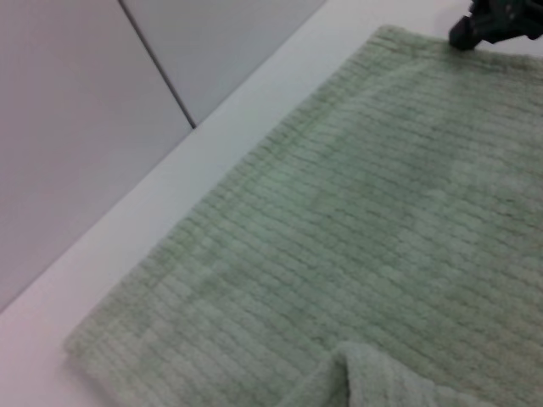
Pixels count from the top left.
How far into the scene is the flat towel near (356, 213), counting from the camera? 33.6 centimeters
How far is the point at (185, 197) to the flat towel near (356, 213)? 14.6 centimeters
Which sits in front relative to the camera, the point at (185, 197) or the point at (234, 268)? the point at (234, 268)
